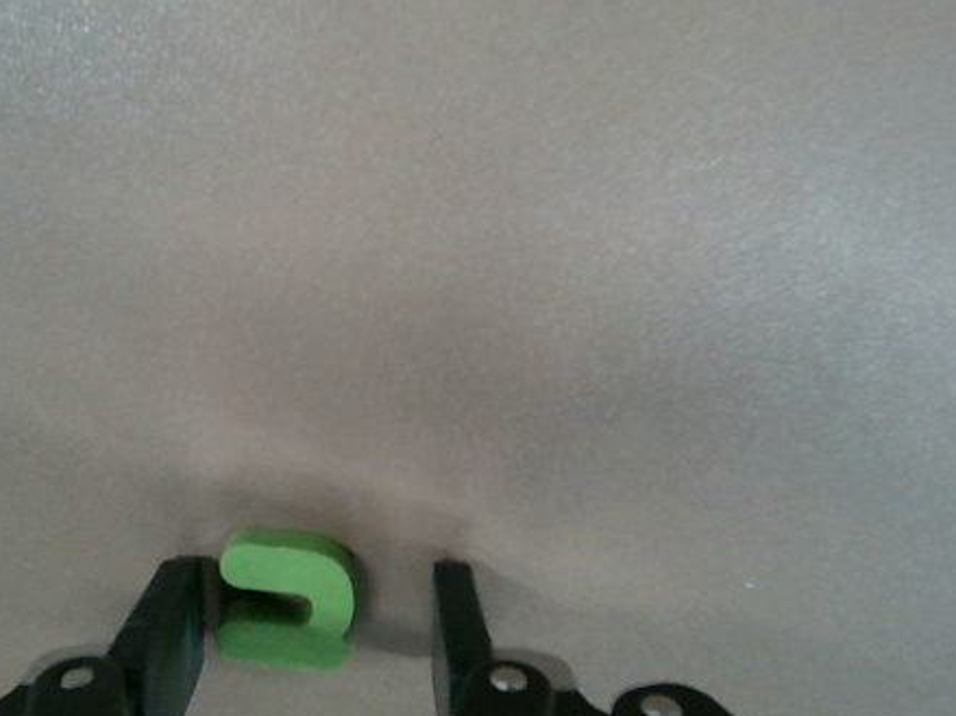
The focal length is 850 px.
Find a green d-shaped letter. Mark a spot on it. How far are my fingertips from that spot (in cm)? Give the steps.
Where the fingertips would meet: pixel (313, 639), depth: about 16.4 cm
Green d-shaped letter: pixel (295, 616), depth: about 15.4 cm
Ahead = object depth - fingertip depth = 15.4 - 16.4 = -1.0 cm
Right of the fingertips: about -0.3 cm
Down from the fingertips: about -0.8 cm
Distance = sqrt(ahead^2 + right^2 + down^2) = sqrt((-1.0)^2 + (-0.3)^2 + (-0.8)^2) = 1.3 cm
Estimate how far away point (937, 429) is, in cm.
15.1
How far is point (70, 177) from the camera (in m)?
0.144
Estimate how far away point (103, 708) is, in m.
0.109
